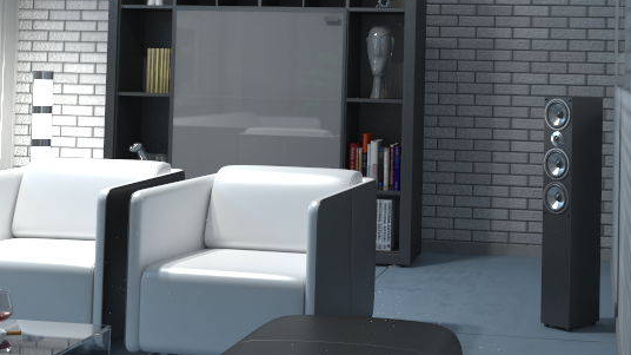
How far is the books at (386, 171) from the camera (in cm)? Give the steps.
Endpoints: (387, 146), (387, 191)
Actual span ≈ 27.1 cm
Span in pixels = 191 - 146 = 45 px
Focal length ≈ 1040 px
Depth = focal length × actual span / span in pixels = 1040 × 27.1 / 45 = 626.3 cm
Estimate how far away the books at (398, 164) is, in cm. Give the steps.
Endpoints: (398, 144), (397, 191)
Actual span ≈ 28.1 cm
Span in pixels = √((398 - 397)² + (191 - 144)²) = 47 px
Depth = focal length × actual span / span in pixels = 1040 × 28.1 / 47 = 621.8 cm
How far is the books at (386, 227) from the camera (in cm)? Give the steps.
Endpoints: (387, 197), (386, 251)
Actual span ≈ 32.3 cm
Span in pixels = √((387 - 386)² + (251 - 197)²) = 54 px
Depth = focal length × actual span / span in pixels = 1040 × 32.3 / 54 = 622.1 cm
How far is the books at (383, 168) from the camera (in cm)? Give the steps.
Endpoints: (384, 146), (384, 190)
Actual span ≈ 27.0 cm
Span in pixels = 190 - 146 = 44 px
Depth = focal length × actual span / span in pixels = 1040 × 27.0 / 44 = 638.2 cm
